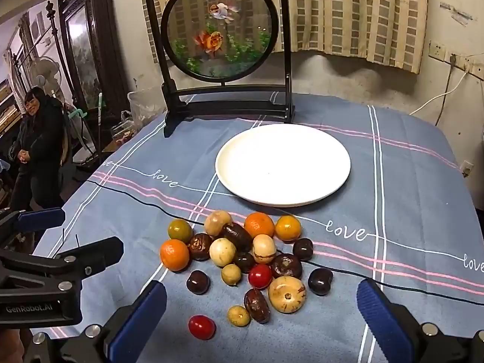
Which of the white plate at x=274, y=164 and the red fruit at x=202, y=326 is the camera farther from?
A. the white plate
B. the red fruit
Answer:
A
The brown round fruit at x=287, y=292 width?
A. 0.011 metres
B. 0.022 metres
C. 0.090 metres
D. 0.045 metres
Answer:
D
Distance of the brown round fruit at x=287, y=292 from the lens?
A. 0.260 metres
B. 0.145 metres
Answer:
A
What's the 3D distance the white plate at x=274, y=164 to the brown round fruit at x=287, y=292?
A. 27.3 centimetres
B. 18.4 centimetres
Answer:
A
